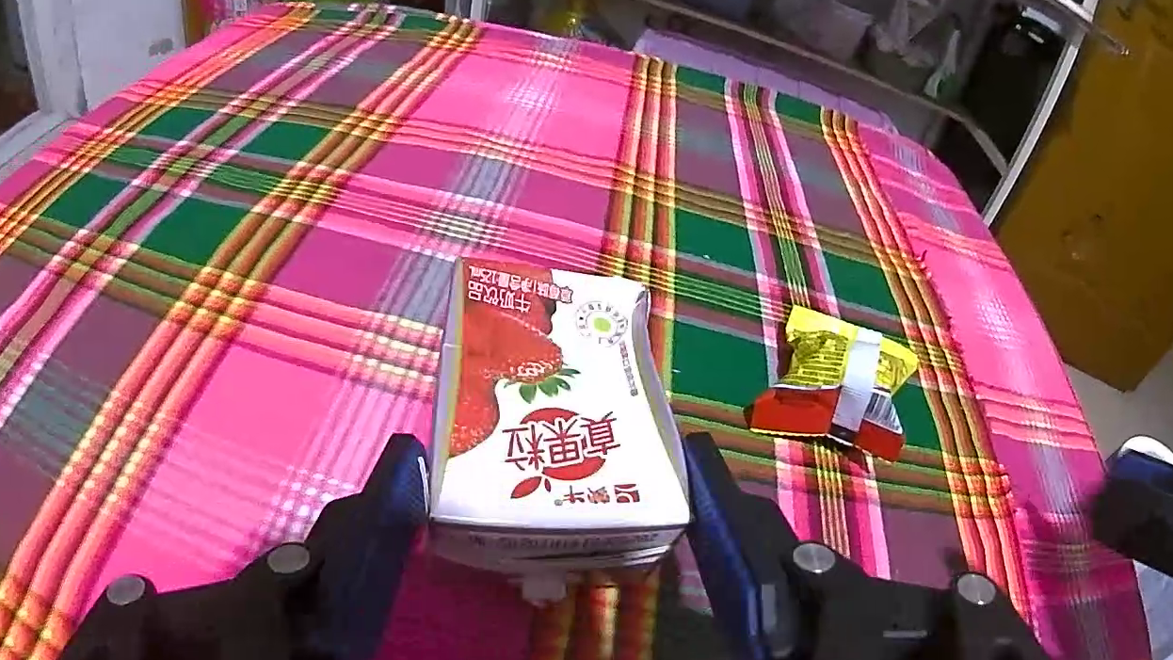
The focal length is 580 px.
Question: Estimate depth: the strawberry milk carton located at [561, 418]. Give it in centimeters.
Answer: approx. 11.3 cm

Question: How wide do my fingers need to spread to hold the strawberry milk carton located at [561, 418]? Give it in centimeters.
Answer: approx. 4.9 cm

